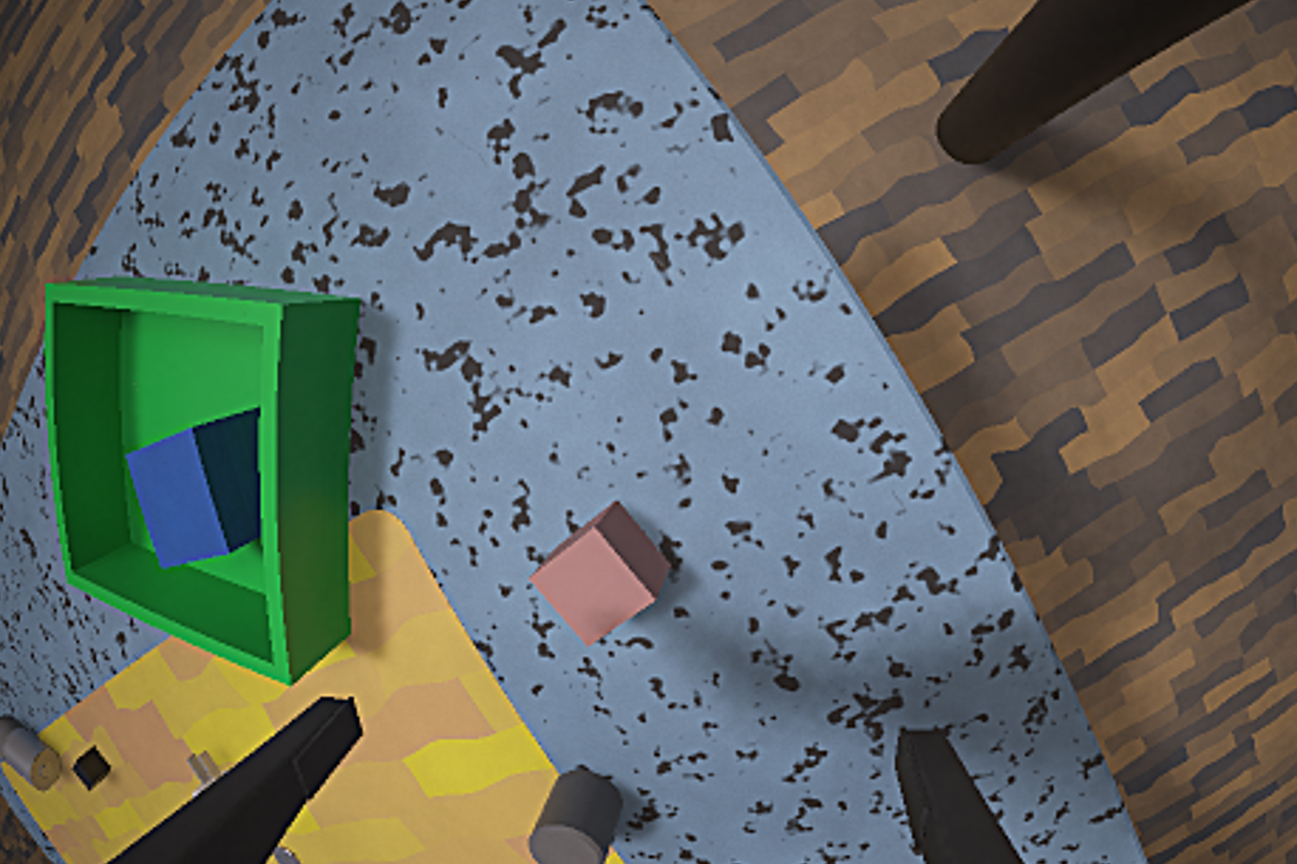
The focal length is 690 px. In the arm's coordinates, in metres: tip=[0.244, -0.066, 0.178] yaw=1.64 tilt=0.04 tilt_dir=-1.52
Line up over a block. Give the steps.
Block: at (601, 573)
Spot straight below the gripper: (689, 536)
Offset right in the image ≈ -0.021 m
Offset up in the image ≈ -0.003 m
Image right, in the arm's axes = (cos(yaw), sin(yaw)) = (cos(1.64), sin(1.64)) = (-0.069, 0.998)
Image up, in the arm's axes = (-sin(yaw), cos(yaw)) = (-0.998, -0.069)
Move = offset right * image right + offset up * image up = -0.021 * (-0.069, 0.998) + (-0.003) * (-0.998, -0.069) = (0.004, -0.021) m
New position = tip + move = (0.244, -0.066) + (0.004, -0.021) = (0.248, -0.087) m
Distance to move = sqrt(0.004^2 + (-0.021)^2) = 0.021 m
Lined up already (within 0.02 m)? 0.021 >= 0.02, so no
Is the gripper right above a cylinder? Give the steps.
Cylinder: at (576, 825)
Spot straight below the gripper: (689, 536)
Offset right in the image ≈ -0.038 m
Offset up in the image ≈ -0.095 m
Image right, in the arm's axes = (cos(yaw), sin(yaw)) = (cos(1.64), sin(1.64)) = (-0.069, 0.998)
Image up, in the arm's axes = (-sin(yaw), cos(yaw)) = (-0.998, -0.069)
Move = offset right * image right + offset up * image up = -0.038 * (-0.069, 0.998) + (-0.095) * (-0.998, -0.069) = (0.097, -0.031) m
New position = tip + move = (0.244, -0.066) + (0.097, -0.031) = (0.341, -0.097) m
Distance to move = sqrt(0.097^2 + (-0.031)^2) = 0.102 m
Lined up (within 0.02 m)? 0.102 >= 0.02, so no
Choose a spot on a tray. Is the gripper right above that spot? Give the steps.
Tray: at (176, 386)
Spot straight below the gripper: (689, 536)
Offset right in the image ≈ -0.206 m
Offset up in the image ≈ 0.055 m
Image right, in the arm's axes = (cos(yaw), sin(yaw)) = (cos(1.64), sin(1.64)) = (-0.069, 0.998)
Image up, in the arm's axes = (-sin(yaw), cos(yaw)) = (-0.998, -0.069)
Move = offset right * image right + offset up * image up = -0.206 * (-0.069, 0.998) + 0.055 * (-0.998, -0.069) = (-0.041, -0.209) m
New position = tip + move = (0.244, -0.066) + (-0.041, -0.209) = (0.203, -0.275) m
Distance to move = sqrt((-0.041)^2 + (-0.209)^2) = 0.213 m
Lined up (within 0.02 m)? 0.213 >= 0.02, so no
